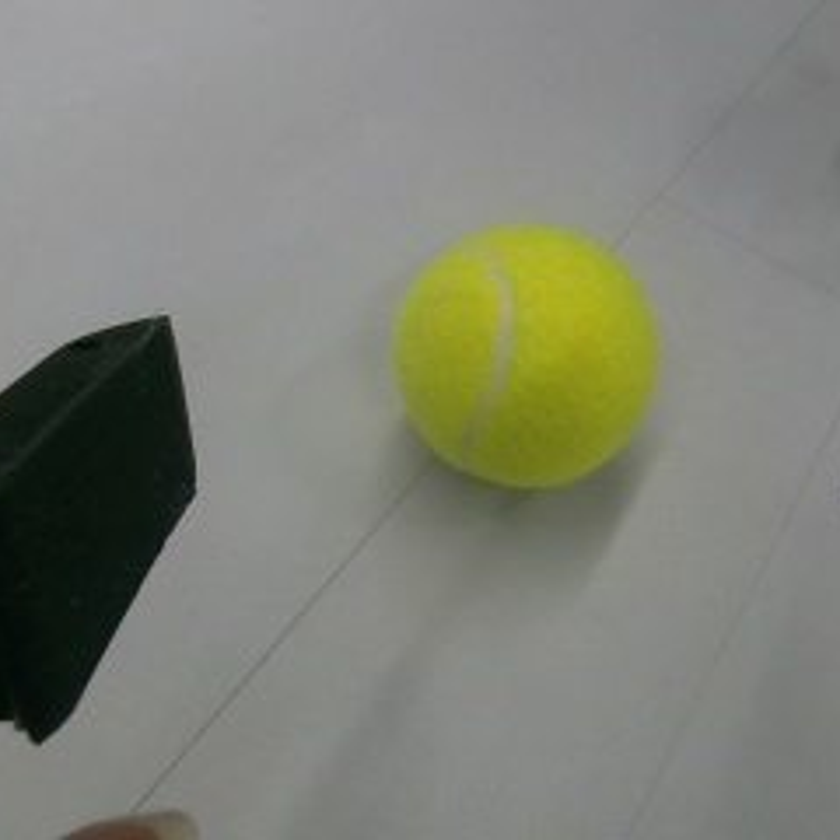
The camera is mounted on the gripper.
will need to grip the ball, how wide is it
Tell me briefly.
The real width of the ball is roughly 6.1 centimetres.
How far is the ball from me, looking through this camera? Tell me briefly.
The distance between the lens and the ball is 16.5 centimetres.
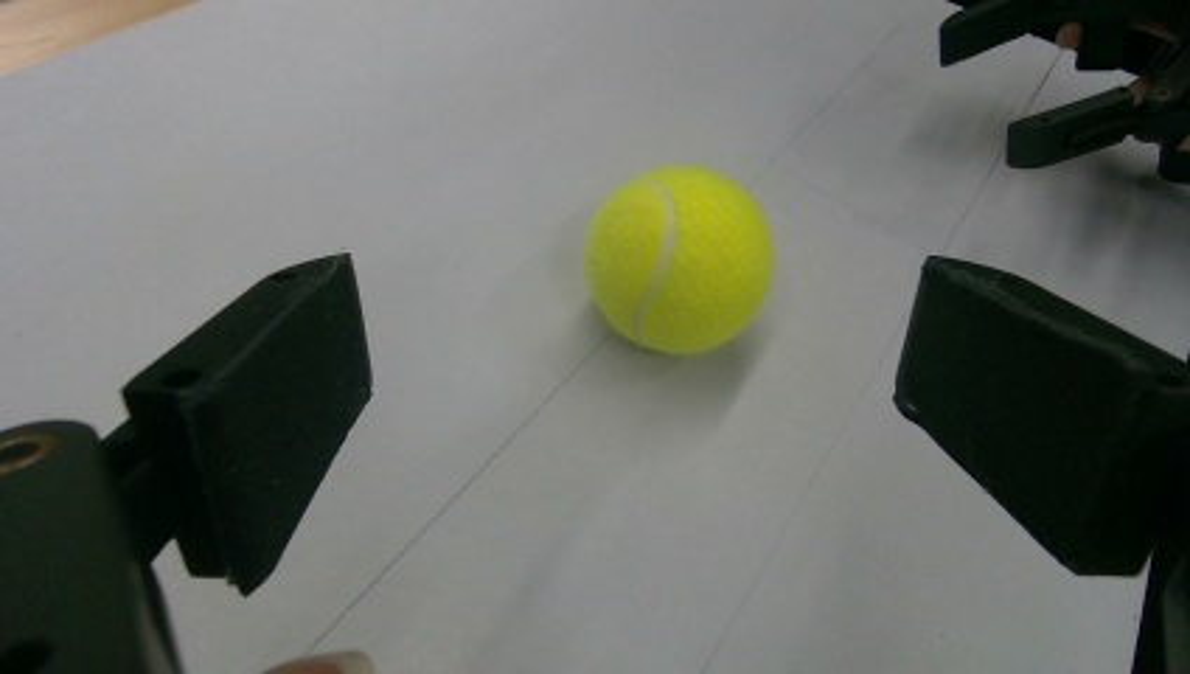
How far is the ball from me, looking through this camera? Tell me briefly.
The distance between the lens and the ball is 19.0 centimetres.
